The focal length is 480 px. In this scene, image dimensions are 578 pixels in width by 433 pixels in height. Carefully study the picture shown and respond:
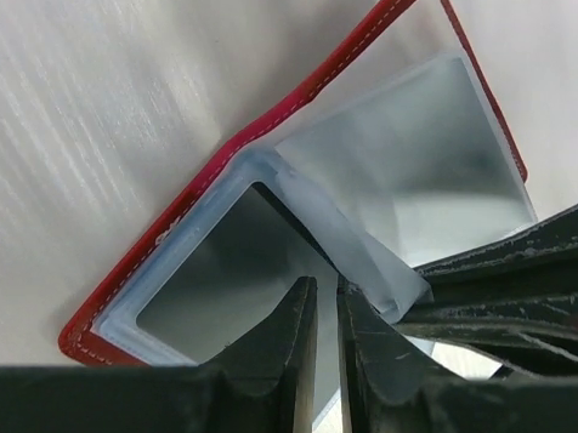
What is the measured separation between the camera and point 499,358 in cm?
13.8

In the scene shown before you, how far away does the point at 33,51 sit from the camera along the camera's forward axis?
0.12 m

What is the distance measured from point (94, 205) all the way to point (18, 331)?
3.9 cm

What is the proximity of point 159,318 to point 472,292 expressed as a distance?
9.0 centimetres

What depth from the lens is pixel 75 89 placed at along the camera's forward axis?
12.3cm

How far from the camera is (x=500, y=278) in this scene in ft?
0.41

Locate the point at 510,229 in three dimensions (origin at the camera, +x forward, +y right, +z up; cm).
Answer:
(18.8, 9.1, -0.5)

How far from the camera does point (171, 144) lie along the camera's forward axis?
0.457 feet

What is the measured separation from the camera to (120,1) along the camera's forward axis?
0.12 metres

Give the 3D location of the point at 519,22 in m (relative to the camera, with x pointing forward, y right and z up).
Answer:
(0.207, 0.104, 0.088)

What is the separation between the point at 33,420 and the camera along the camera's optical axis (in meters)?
0.03

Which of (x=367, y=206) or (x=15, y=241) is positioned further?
(x=367, y=206)

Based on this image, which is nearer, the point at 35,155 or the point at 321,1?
the point at 35,155

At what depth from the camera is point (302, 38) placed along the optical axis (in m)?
0.15

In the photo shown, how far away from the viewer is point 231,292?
0.492 feet

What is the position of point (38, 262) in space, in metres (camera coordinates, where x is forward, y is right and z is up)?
(0.128, -0.066, -0.012)

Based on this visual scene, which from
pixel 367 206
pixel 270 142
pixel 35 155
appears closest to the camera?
pixel 35 155

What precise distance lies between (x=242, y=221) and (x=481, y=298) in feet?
0.24

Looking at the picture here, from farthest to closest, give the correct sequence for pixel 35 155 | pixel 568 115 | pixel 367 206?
pixel 568 115 → pixel 367 206 → pixel 35 155

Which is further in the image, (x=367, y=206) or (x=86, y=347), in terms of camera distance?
(x=367, y=206)

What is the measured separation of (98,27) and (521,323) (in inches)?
5.10

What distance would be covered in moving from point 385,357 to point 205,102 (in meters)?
0.09
